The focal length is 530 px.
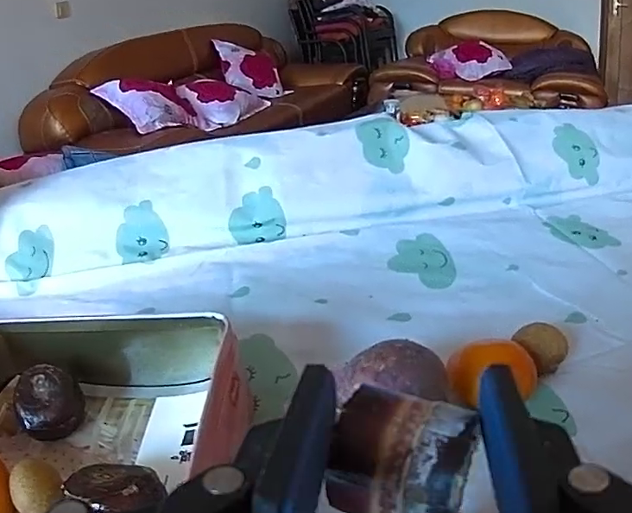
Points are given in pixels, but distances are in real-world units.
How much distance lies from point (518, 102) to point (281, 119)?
3.810 ft

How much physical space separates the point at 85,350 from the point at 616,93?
14.222ft

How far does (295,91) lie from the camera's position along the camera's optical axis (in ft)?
10.268

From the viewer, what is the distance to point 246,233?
40.4 cm

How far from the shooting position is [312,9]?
376.5cm

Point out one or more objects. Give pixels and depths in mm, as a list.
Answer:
- open metal tin (16,347): 252 mm
- purple round fruit (392,364): 194 mm
- kiwi (543,345): 229 mm

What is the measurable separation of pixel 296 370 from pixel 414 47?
3.801 m

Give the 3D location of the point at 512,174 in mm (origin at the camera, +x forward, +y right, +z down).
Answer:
(416, 163, -69)

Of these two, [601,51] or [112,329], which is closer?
[112,329]

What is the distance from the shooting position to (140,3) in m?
2.768

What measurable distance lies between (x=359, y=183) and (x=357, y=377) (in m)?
0.242

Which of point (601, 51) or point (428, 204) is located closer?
point (428, 204)

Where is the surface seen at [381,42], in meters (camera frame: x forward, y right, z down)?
(3.862, 0.468, -1.664)

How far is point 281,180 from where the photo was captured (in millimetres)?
412

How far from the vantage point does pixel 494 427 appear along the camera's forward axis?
9.7cm

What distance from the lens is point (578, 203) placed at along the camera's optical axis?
1.342ft

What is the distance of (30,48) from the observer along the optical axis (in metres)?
2.187

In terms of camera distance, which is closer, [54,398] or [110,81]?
[54,398]
